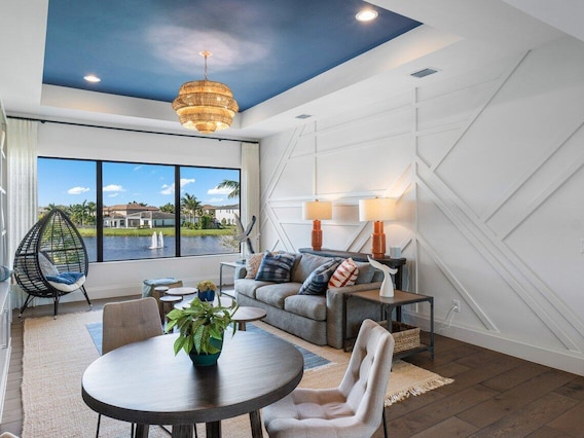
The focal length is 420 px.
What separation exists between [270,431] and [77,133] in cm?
589

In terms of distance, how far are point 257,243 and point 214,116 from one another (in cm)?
383

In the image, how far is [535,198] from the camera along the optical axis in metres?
3.77

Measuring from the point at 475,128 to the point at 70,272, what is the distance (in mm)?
5437

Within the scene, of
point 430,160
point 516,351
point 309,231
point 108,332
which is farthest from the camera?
point 309,231

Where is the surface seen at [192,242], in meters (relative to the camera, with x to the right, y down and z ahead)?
(-1.80, 0.42, 7.49)

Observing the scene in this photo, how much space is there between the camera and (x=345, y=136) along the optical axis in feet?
19.2

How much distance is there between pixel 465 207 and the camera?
431cm

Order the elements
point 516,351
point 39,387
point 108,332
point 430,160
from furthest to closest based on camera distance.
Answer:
point 430,160 → point 516,351 → point 39,387 → point 108,332

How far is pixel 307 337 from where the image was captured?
4.31m

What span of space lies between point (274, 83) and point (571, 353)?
4.28 metres

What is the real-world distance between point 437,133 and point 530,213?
1.31 m

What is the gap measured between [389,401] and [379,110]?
3556mm

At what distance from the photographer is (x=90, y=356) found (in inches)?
151

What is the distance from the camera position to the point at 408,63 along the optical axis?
13.1 ft

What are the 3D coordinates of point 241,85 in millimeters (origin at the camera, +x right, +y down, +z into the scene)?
(-673, -1753, 5454)

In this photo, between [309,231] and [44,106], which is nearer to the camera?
[44,106]

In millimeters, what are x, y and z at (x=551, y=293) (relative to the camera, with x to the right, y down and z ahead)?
(2248, 646, 3681)

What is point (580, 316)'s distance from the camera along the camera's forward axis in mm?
3513

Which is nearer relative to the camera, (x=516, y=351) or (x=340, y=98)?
(x=516, y=351)

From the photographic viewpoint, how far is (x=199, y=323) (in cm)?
179

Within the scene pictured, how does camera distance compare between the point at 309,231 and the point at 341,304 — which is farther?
the point at 309,231

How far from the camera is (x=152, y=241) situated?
7.17m
